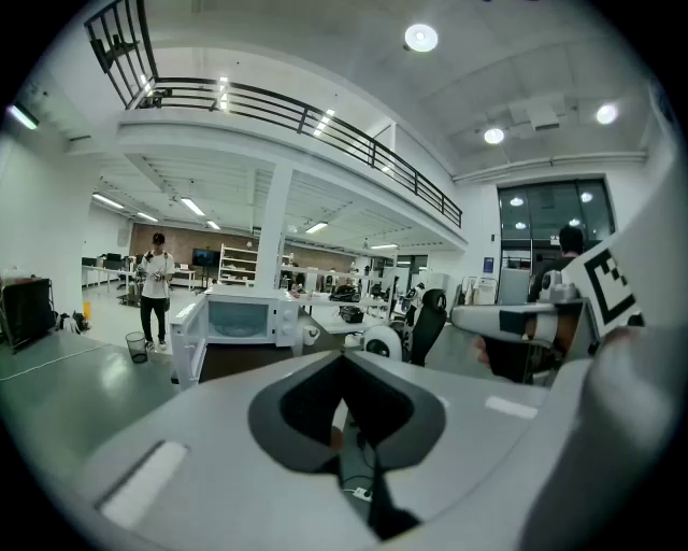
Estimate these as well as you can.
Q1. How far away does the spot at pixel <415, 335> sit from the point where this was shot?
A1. 119.8 cm

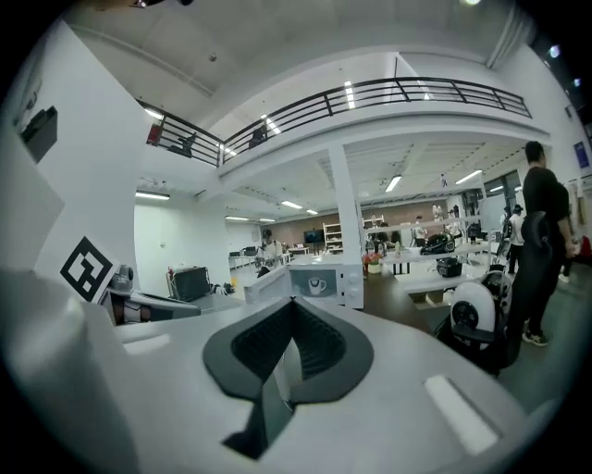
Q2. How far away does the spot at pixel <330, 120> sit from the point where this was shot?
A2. 152.9 cm

